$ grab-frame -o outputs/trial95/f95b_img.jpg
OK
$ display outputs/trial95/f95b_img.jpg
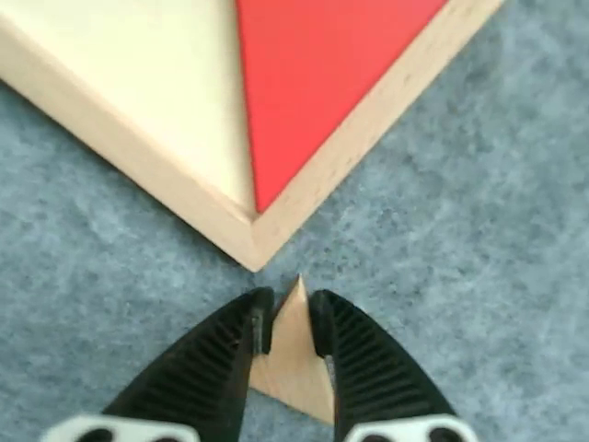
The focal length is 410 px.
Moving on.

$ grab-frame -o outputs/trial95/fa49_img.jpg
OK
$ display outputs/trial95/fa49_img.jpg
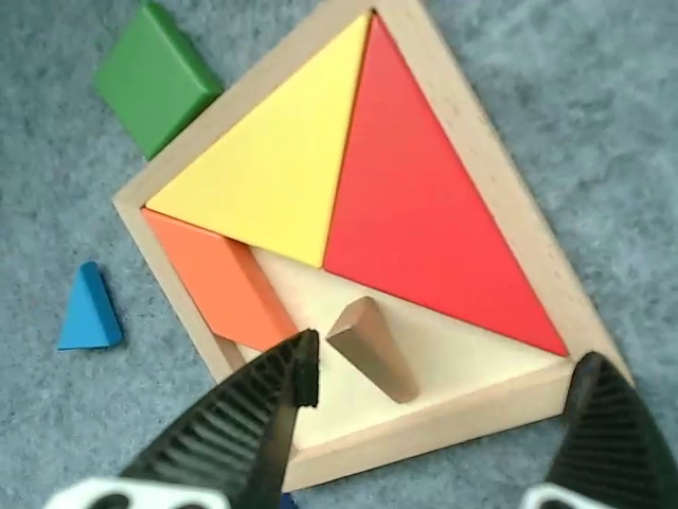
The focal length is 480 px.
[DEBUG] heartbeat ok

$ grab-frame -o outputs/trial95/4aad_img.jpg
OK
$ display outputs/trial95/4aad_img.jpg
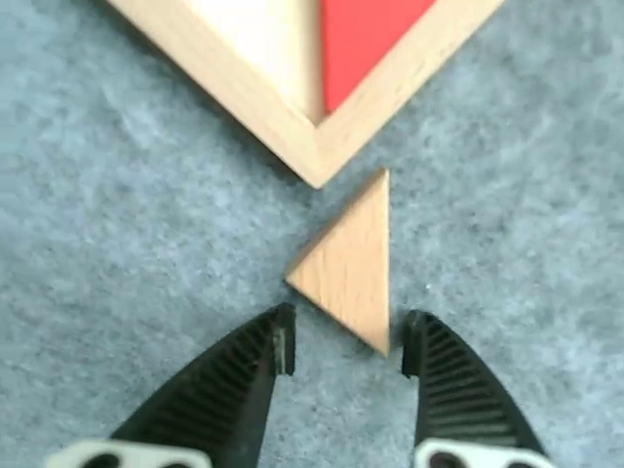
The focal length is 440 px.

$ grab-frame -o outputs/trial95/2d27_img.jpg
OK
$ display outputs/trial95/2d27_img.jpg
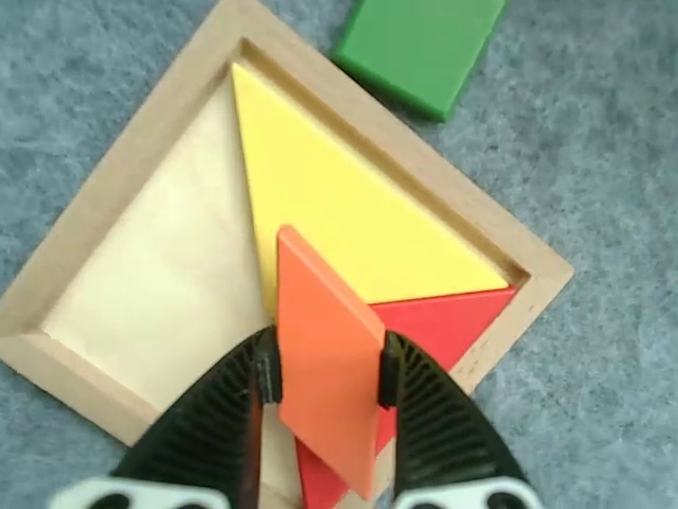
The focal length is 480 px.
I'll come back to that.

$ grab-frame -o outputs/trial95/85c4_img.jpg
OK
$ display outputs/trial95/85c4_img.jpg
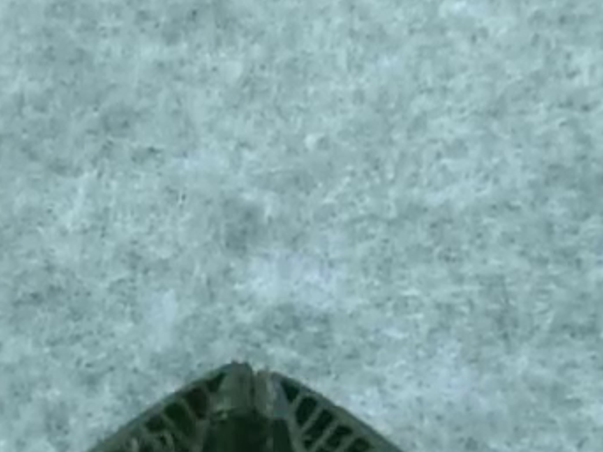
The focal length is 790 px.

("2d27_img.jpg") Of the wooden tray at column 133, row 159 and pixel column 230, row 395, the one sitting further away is the wooden tray at column 133, row 159.
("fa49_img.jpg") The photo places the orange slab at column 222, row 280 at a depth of 15 centimetres.
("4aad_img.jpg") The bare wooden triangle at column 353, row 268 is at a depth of 11 centimetres.
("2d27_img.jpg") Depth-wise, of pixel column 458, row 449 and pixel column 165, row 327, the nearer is pixel column 458, row 449.
